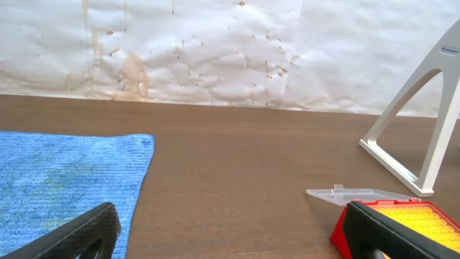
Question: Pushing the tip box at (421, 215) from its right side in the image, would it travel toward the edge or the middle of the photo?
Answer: the middle

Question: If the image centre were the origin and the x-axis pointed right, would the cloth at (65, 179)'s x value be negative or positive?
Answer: negative

